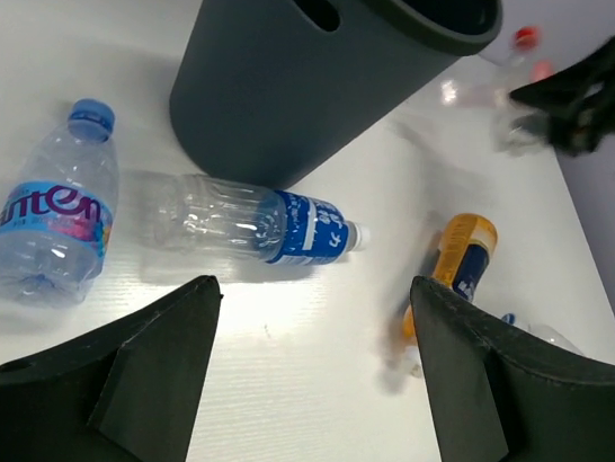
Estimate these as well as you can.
### the spot at column 544, row 86 further than 110cm from cam
No

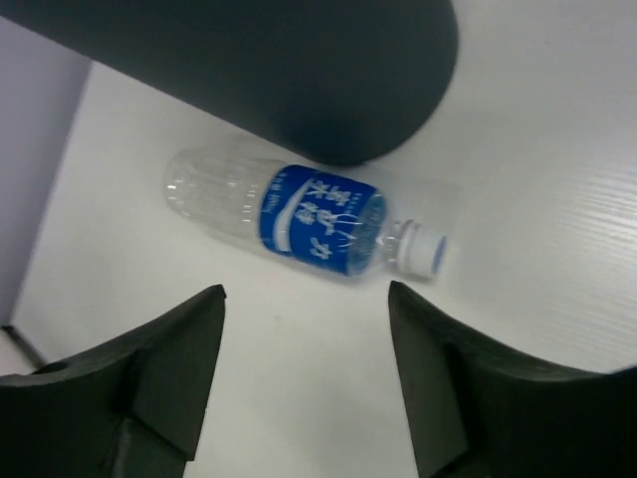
### the spot at column 174, row 187 further than 56cm from cam
No

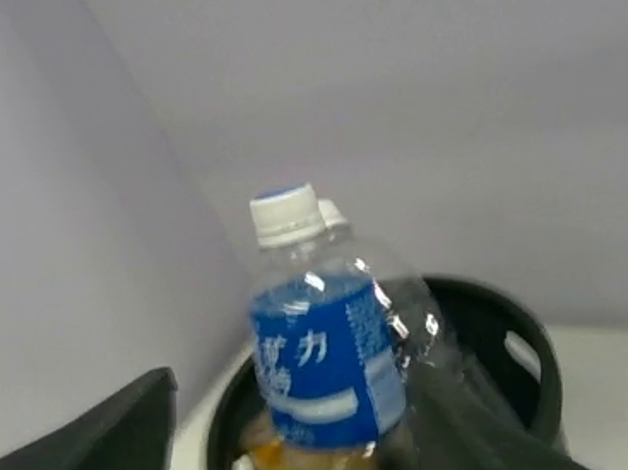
### the spot at column 349, row 301 further than 70cm from cam
No

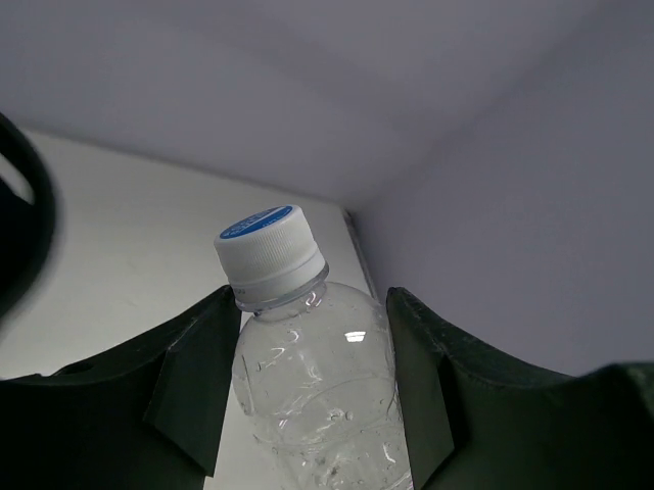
### the spot at column 361, row 21 further than 100cm from cam
No

